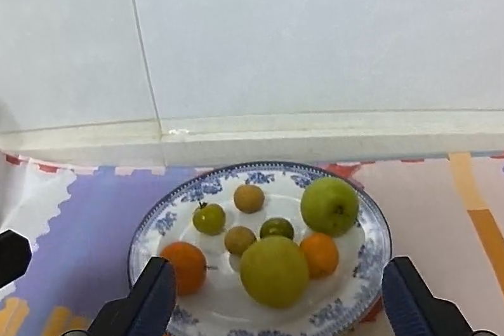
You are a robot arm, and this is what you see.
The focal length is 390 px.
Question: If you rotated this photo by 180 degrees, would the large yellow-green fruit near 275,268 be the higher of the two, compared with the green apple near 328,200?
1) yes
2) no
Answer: 1

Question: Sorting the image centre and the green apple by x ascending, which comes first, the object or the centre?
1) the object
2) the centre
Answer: 2

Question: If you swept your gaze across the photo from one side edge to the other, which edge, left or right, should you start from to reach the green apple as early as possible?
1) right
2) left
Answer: 1

